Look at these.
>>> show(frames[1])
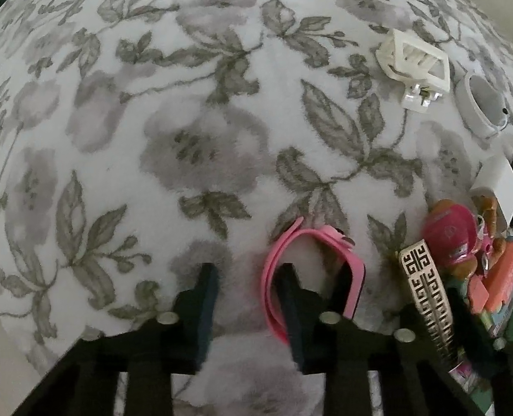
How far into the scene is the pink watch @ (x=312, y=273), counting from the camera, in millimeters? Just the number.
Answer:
127
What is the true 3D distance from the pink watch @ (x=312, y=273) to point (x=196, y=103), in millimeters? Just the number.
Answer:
114
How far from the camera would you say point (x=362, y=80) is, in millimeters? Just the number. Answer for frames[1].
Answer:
144
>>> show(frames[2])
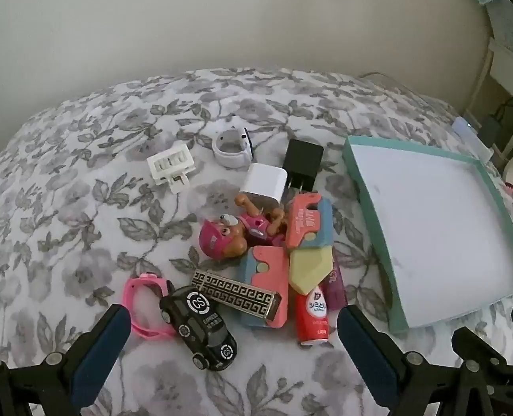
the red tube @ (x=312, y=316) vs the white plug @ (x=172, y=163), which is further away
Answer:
white plug
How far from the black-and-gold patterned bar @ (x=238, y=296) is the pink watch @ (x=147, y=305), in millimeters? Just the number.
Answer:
92
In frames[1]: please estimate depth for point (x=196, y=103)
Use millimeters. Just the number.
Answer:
135
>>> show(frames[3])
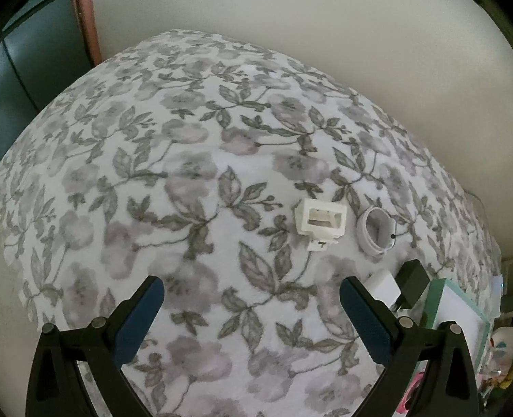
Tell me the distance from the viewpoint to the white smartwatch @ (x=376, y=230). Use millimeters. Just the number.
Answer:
240
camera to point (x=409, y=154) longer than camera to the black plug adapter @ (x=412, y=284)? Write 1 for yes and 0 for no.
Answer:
1
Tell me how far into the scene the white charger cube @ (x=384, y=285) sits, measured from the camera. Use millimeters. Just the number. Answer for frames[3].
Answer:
185
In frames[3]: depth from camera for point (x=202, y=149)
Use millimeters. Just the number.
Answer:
251
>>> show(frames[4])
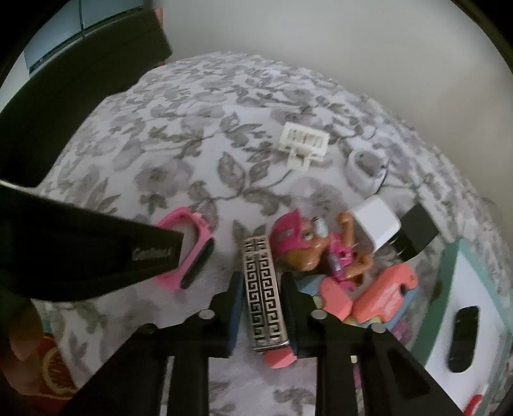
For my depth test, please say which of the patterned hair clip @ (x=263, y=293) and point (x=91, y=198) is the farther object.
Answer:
point (x=91, y=198)
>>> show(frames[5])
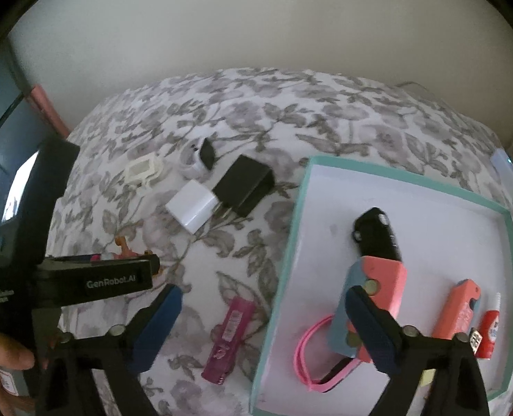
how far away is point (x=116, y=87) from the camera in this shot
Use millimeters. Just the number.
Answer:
589
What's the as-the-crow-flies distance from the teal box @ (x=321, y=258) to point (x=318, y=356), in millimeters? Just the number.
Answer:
84
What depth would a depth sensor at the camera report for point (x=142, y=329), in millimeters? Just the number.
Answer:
61
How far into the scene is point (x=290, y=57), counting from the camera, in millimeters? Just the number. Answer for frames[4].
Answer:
440
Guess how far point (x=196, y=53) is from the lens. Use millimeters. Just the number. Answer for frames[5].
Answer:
436
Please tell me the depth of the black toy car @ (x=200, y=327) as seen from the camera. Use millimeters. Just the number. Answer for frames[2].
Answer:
154
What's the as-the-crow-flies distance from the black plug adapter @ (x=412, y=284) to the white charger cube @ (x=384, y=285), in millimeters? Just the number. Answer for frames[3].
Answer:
51
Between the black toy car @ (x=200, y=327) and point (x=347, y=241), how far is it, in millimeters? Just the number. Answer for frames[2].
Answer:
163
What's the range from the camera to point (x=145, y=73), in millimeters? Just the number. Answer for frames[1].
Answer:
136
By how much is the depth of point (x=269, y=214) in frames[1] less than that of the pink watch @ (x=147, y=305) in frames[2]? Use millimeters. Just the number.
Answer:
63
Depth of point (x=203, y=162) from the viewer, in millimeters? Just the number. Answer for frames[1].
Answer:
131
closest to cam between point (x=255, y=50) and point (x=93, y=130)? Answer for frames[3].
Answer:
point (x=93, y=130)
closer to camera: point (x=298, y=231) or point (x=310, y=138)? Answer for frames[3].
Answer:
point (x=298, y=231)
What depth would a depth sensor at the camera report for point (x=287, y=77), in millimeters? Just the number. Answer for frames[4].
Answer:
360
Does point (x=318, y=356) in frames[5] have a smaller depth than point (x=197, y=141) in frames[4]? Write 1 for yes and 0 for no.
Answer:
1
